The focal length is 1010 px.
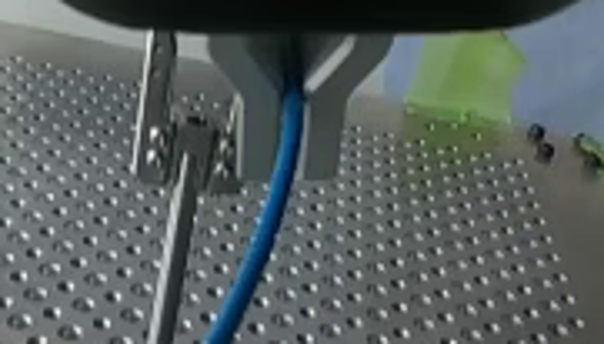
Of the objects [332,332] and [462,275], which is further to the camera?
[462,275]

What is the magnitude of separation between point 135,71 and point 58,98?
0.246ft

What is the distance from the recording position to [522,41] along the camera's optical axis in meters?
0.900

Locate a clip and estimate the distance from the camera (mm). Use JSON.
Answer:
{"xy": [188, 145], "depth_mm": 280}

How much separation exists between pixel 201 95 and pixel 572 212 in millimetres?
229

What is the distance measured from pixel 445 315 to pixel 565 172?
0.217 m

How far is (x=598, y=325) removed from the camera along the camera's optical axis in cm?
47.6

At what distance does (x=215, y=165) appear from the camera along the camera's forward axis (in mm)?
283

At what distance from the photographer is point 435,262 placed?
0.498m

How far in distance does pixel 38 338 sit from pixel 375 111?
34.0cm

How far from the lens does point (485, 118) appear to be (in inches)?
27.56

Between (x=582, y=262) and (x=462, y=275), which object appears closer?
(x=462, y=275)

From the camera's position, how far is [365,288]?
46.1 centimetres

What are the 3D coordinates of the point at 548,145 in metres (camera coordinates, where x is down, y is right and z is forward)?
(-0.017, 0.156, 0.663)

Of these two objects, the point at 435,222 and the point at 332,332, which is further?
the point at 435,222

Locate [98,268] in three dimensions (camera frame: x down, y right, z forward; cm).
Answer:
(4.1, -8.7, 42.9)

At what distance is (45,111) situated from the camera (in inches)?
22.21

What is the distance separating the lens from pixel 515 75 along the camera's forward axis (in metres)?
0.716
